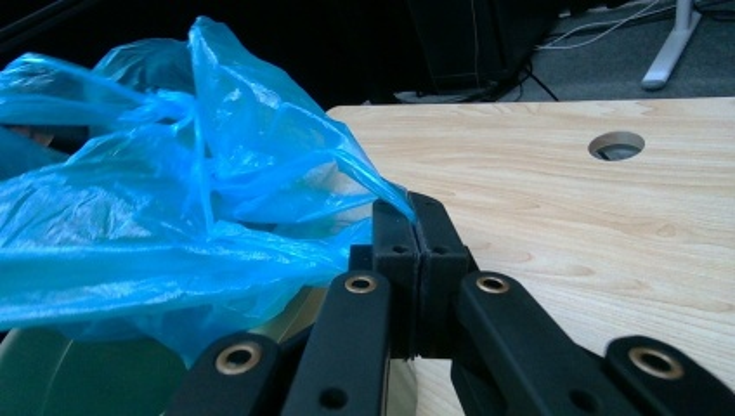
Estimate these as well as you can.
Between the surface at (663, 80) and the surface at (252, 260), the one more in the foreground is the surface at (252, 260).
A string stretched from the surface at (240, 208) to the surface at (252, 260) would measure 1.7 in.
As far as I can tell, the surface at (449, 200) is 17.5 in from the camera.
From the surface at (661, 279) to the surface at (337, 110) it is 25.1 in.
